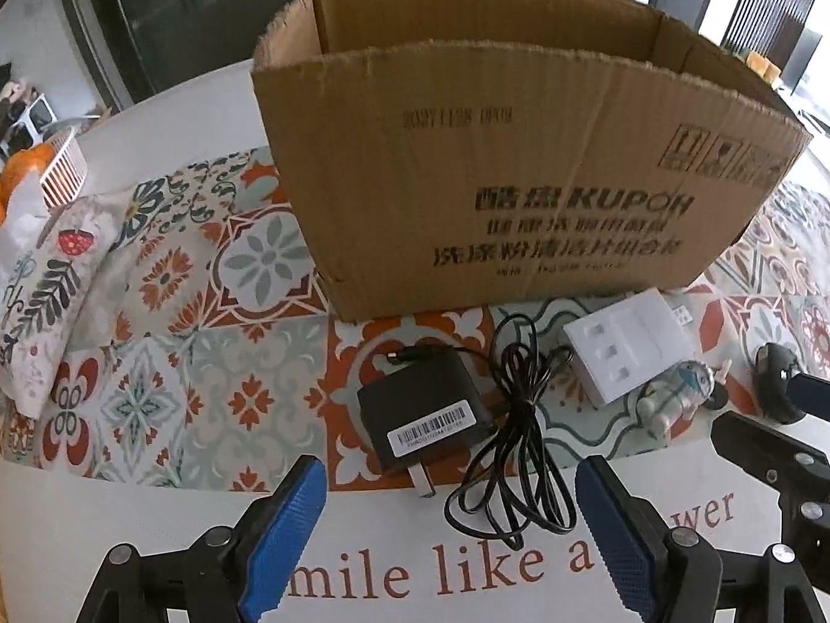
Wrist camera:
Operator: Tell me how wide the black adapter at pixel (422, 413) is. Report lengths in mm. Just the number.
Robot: 52
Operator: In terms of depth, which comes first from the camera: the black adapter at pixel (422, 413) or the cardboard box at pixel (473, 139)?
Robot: cardboard box
